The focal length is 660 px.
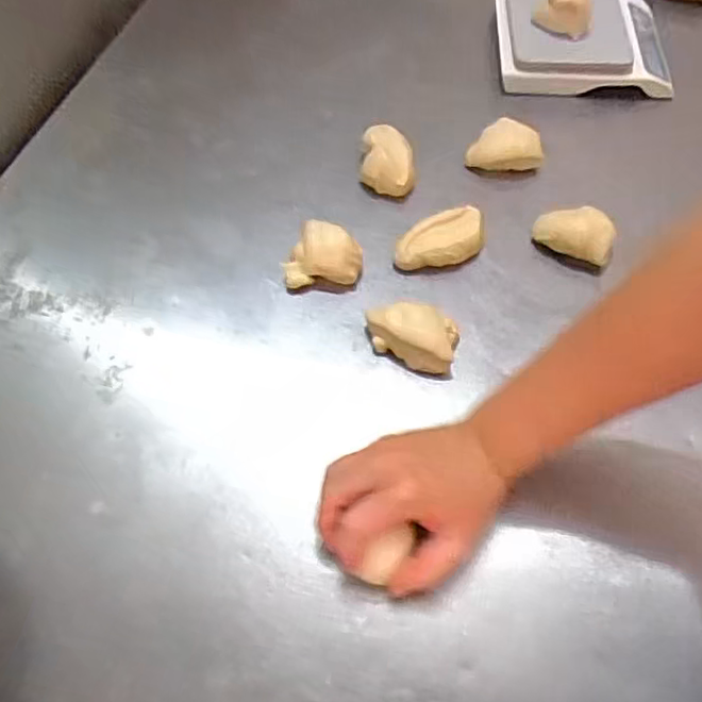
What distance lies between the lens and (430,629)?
44.8cm

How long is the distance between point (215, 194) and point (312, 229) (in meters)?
0.131

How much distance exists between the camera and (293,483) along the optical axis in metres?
0.502

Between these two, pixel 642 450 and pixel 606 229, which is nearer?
pixel 642 450

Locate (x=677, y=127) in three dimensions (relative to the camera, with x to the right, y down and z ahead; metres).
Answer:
(0.350, -0.241, 0.713)

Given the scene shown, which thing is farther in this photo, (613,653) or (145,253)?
(145,253)

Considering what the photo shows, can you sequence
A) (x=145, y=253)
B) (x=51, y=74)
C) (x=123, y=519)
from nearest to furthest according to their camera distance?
(x=123, y=519) → (x=145, y=253) → (x=51, y=74)

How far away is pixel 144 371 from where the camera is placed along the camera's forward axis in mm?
555

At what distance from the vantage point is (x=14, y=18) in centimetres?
83.5

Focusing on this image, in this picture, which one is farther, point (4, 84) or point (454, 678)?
point (4, 84)

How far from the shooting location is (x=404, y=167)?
626mm

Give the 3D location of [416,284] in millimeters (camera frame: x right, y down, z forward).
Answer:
(58, -59, 589)

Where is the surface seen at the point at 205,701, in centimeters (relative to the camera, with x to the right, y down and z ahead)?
(-9.4, 22.8, 43.1)

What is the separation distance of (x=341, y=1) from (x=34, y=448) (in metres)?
0.613

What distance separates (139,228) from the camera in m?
0.630

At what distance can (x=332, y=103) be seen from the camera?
712 millimetres

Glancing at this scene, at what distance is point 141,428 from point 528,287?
0.351 meters

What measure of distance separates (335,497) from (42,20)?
0.753 metres

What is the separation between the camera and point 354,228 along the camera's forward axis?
25.30 inches

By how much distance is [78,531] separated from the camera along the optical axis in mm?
486

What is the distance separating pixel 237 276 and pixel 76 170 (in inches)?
8.58

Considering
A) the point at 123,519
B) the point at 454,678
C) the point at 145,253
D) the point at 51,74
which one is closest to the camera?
the point at 454,678

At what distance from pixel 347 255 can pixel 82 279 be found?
0.241 metres
